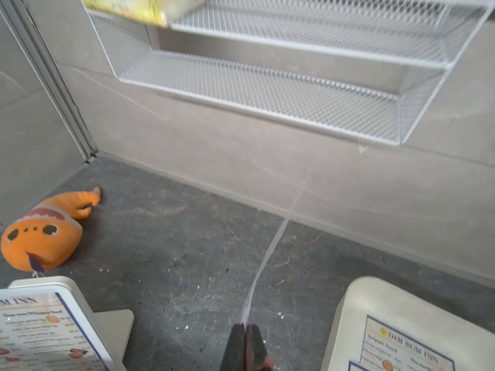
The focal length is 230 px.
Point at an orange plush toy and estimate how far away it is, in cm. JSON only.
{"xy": [39, 241], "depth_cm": 40.5}
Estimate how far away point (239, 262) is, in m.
0.48
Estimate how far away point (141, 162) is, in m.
0.67
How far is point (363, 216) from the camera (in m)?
0.51
